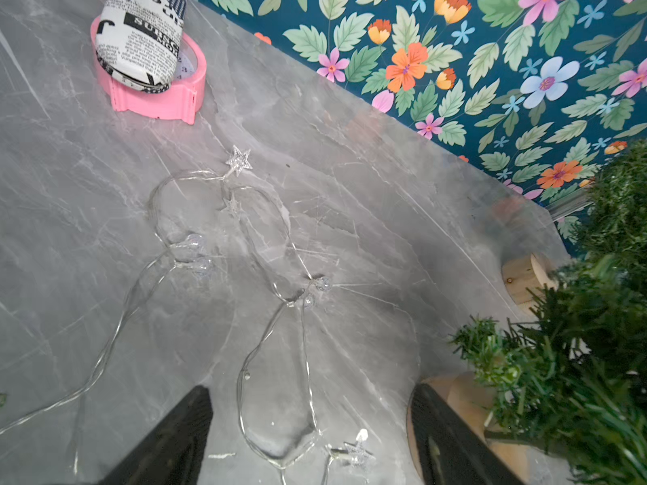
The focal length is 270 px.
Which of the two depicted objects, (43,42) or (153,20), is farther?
(43,42)

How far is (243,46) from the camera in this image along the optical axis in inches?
16.75

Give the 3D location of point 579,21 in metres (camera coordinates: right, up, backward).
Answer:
(0.416, 0.336, -0.454)

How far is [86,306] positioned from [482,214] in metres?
0.64

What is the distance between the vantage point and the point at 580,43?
47.9 cm

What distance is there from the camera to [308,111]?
0.43m

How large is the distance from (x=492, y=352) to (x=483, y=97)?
55.7cm

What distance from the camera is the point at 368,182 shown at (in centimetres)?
42.9

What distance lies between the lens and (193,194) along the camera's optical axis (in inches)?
10.76

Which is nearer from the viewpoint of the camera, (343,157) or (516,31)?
(343,157)

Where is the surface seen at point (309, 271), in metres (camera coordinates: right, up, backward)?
(-0.016, -0.030, -0.301)

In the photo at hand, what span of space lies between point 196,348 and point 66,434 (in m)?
0.08

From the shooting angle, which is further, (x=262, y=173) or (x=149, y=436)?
(x=262, y=173)

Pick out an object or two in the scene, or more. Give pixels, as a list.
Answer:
- string light [292, 303]

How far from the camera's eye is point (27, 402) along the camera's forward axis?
16.0cm

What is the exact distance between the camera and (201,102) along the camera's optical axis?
12.65 inches

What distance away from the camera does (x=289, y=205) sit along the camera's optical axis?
32.8 cm

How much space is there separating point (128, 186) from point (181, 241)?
0.224ft
